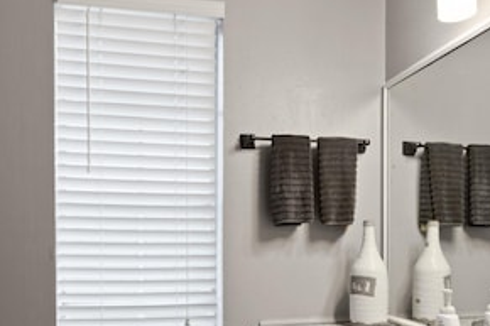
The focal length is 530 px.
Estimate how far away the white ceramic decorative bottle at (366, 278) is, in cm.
202.5
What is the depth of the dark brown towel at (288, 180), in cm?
200.2
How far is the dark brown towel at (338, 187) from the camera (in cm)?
205.9
